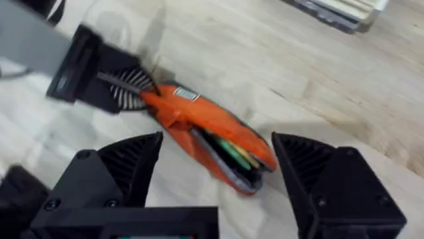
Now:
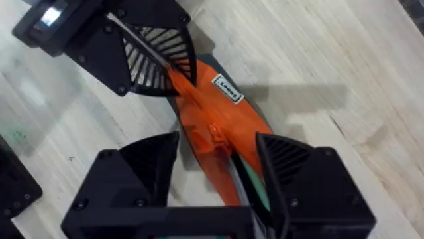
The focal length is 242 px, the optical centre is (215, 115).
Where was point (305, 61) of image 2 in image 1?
[236, 60]
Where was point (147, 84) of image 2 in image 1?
[130, 106]
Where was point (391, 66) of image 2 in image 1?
[294, 40]
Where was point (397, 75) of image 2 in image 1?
[301, 43]
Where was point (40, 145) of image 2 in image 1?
hidden
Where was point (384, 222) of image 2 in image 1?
hidden
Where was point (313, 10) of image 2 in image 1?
[228, 27]
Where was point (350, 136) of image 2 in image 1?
[289, 96]
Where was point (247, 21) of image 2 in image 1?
[189, 51]
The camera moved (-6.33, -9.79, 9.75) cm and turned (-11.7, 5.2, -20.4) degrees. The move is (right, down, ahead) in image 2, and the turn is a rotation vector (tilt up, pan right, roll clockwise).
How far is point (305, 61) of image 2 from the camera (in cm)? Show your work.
Same point in image 1: (236, 60)
Lens distortion: small
Corrected for the turn = (236, 60) rotated by (11.7, -5.2, 20.4) degrees = (243, 14)
Parallax in x = 243 - 305 = -62 px
Pixels from centre = 243 - 215 = 28 px
Depth = (focal length · move right - pixels from centre · move ahead) / parallax = (242 · (-6.33) - 28 · 9.75) / (-62) = (-1531.86 - 273) / (-62) = -1804.86 / (-62) = 29.1 cm
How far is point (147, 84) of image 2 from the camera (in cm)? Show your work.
Same point in image 1: (130, 106)
Lens distortion: small
Corrected for the turn = (130, 106) rotated by (11.7, -5.2, 20.4) degrees = (119, 19)
Parallax in y = 19 - 84 = -65 px
Pixels from centre = 19 - 115 = -96 px
Depth = (focal length · move down - pixels from centre · move ahead) / parallax = (242 · (-9.79) - (-96) · 9.75) / (-65) = (-2369.18 - (-936)) / (-65) = -1433.18 / (-65) = 22.0 cm
